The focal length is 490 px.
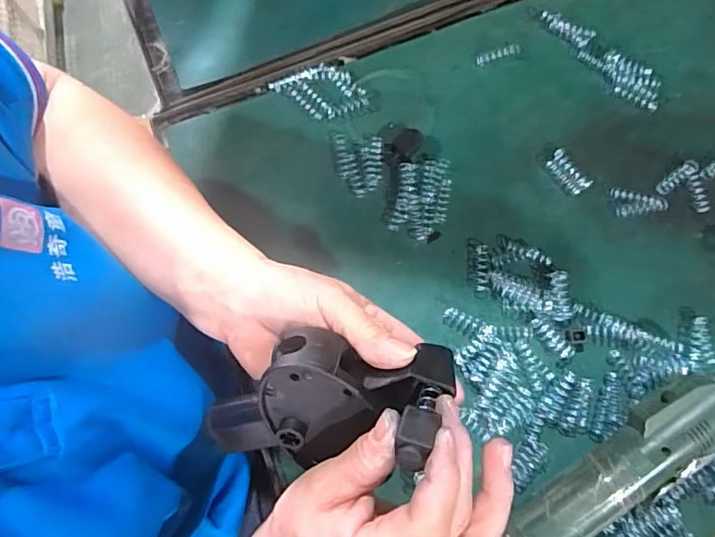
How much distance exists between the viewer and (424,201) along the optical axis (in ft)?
1.377

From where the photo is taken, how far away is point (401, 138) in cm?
42.3

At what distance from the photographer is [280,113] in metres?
0.442

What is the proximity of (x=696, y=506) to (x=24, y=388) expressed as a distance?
17.93 inches

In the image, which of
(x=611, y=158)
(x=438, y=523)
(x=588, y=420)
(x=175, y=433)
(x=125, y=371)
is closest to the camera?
(x=438, y=523)

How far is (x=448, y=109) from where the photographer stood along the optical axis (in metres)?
0.441

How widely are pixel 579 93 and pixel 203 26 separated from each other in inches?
13.82

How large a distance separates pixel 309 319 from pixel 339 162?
0.649 ft

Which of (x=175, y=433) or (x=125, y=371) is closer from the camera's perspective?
(x=125, y=371)

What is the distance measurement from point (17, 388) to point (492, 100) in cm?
41.0

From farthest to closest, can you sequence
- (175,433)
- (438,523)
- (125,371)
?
1. (175,433)
2. (125,371)
3. (438,523)

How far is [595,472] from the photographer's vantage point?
1.136 ft

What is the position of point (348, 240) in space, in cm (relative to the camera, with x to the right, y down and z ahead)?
(-0.8, -2.4, 41.9)

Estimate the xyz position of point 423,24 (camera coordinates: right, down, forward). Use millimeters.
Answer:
(61, -226, 455)

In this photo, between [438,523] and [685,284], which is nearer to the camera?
[438,523]

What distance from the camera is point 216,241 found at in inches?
12.22

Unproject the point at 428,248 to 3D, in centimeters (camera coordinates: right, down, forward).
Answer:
(6.0, -1.7, 41.8)

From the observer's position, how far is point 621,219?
0.419 m

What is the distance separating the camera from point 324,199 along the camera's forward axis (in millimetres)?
426

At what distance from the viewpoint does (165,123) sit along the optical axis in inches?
17.35

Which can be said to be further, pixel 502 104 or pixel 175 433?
pixel 502 104

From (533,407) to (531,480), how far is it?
5.4 centimetres

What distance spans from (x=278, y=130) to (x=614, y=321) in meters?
0.328
